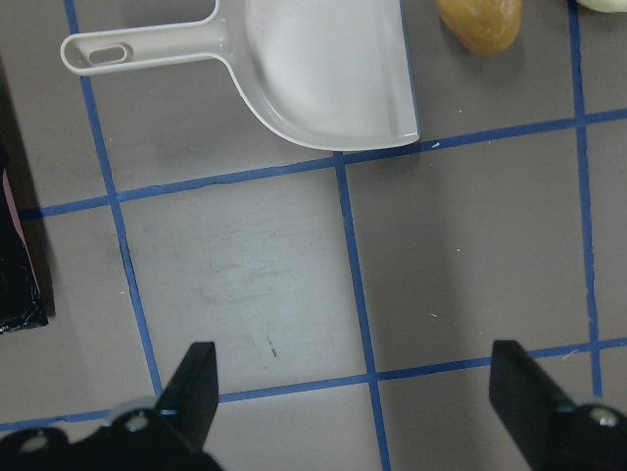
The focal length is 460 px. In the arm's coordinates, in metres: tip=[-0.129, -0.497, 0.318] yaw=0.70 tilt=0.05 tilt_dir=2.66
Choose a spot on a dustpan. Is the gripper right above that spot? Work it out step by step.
Dustpan: pixel (318, 68)
Where the gripper would land: (345, 222)
Error right in the picture ≈ -0.025 m
Error up in the picture ≈ 0.153 m
Picture right, in the arm's axes = (cos(yaw), sin(yaw)) = (cos(0.70), sin(0.70)) = (0.765, 0.644)
Picture up, in the arm's axes = (-sin(yaw), cos(yaw)) = (-0.644, 0.765)
Move = error right × picture right + error up × picture up = -0.025 × (0.765, 0.644) + 0.153 × (-0.644, 0.765) = (-0.118, 0.101) m
Goal = tip + move = (-0.129, -0.497) + (-0.118, 0.101) = (-0.247, -0.396) m
Length of the move = √((-0.118)² + 0.101²) = 0.155 m
Lined up (within 0.02 m)? 0.155 ≥ 0.02, so no
